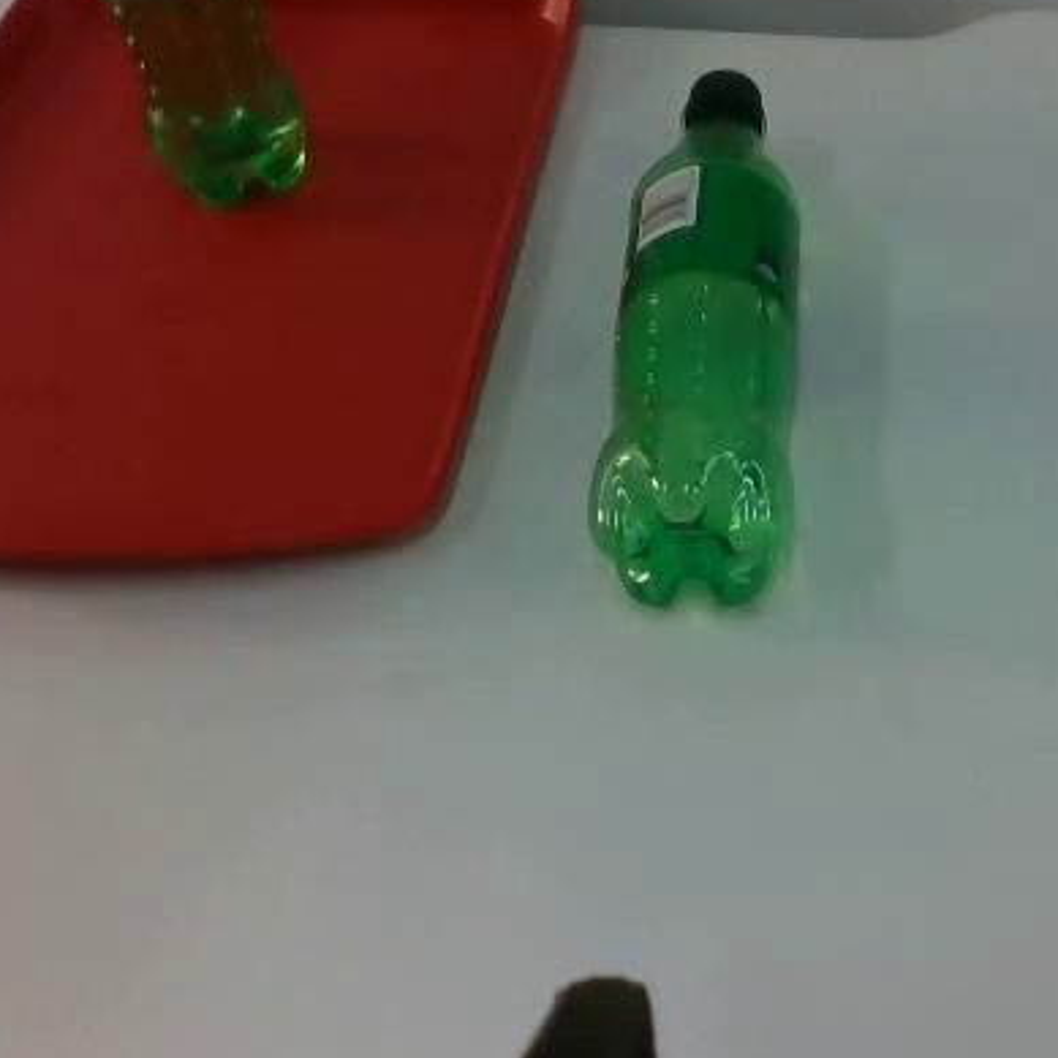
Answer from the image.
Prompt: Which side, left or right, should the arm veer to avoid clipping the bottle at (x=689, y=496)?
Response: left

Prompt: If one sentence says the bottle at (x=689, y=496) is not left of centre and another says the bottle at (x=689, y=496) is not right of centre, which sentence is correct, the second or the first?
Response: the first

Prompt: To get rid of the black cap at (x=724, y=99) with a single half-width crop, which side should I cut away, right or left?
Response: right

